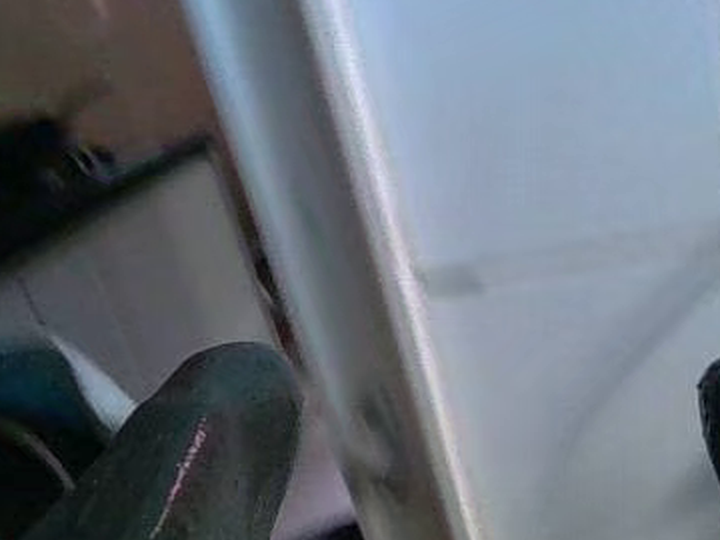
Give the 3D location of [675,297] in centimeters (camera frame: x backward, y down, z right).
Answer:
(-29.7, 1.0, 11.9)

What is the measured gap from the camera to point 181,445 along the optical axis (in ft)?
0.24

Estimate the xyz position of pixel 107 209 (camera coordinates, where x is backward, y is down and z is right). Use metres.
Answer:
(-1.040, -0.074, -0.312)

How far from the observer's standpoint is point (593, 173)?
283 mm

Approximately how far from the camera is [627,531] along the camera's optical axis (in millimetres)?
352

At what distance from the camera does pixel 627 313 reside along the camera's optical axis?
30.5 centimetres

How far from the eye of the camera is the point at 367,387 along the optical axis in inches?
13.92

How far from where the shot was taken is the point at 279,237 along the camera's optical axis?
0.33 m

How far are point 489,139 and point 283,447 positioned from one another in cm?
20.3

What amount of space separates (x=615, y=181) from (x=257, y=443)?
0.733ft

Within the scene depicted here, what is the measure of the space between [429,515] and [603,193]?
0.581 ft

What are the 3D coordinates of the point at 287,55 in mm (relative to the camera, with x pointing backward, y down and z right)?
(-277, -72, -24)

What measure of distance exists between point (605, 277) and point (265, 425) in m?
0.23

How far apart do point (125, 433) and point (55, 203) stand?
3.173 feet

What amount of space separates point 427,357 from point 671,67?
14.3 cm

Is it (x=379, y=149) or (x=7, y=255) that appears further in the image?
(x=7, y=255)

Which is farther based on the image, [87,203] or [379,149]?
[87,203]

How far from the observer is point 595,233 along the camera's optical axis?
0.961 ft

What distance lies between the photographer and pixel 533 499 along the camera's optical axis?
13.95 inches

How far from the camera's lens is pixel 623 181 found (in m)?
0.28

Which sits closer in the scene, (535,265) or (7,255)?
(535,265)
